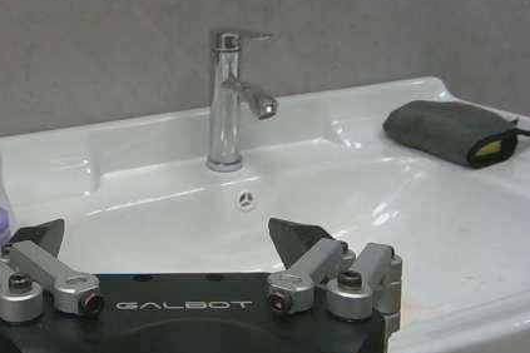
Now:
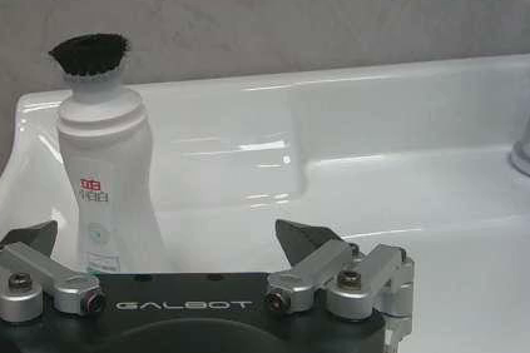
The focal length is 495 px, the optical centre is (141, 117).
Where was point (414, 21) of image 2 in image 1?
[152, 92]
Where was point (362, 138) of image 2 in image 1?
[130, 158]
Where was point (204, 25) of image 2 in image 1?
[35, 101]
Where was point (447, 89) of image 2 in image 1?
[172, 128]
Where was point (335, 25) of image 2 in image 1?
[109, 97]
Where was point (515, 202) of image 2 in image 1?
[201, 182]
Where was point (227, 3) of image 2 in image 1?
[47, 88]
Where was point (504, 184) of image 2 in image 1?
[199, 175]
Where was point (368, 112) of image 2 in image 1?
[132, 143]
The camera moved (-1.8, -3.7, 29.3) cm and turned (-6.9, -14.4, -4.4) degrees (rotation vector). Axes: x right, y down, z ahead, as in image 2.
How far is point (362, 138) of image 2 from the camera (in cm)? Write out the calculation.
Match in image 1: (130, 158)
Lens distortion: small
Corrected for the turn = (130, 158) rotated by (6.9, 14.4, 4.4) degrees = (255, 102)
Shift in x = 255 - 362 = -107 px
Pixels from centre = 255 - 141 = 114 px
Depth = (focal length * move right - pixels from centre * move ahead) / shift = (495 * (-1.8) - 114 * 29.3) / (-107) = (-891 - 3340.2) / (-107) = -4231.2 / (-107) = 39.5 cm
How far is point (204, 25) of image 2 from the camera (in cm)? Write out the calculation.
Match in image 1: (35, 101)
Lens distortion: small
Corrected for the turn = (35, 101) rotated by (6.9, 14.4, 4.4) degrees = (164, 38)
Shift in x = 164 - 204 = -40 px
Pixels from centre = 164 - 141 = 23 px
Depth = (focal length * move right - pixels from centre * move ahead) / shift = (495 * (-1.8) - 23 * 29.3) / (-40) = (-891 - 673.9) / (-40) = -1564.9 / (-40) = 39.1 cm
